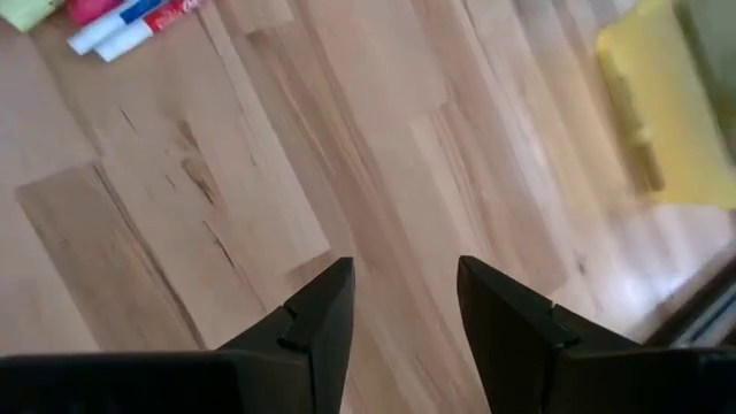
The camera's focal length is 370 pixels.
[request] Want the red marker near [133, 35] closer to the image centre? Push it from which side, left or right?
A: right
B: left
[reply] B
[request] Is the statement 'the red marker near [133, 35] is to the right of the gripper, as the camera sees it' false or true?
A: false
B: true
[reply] A
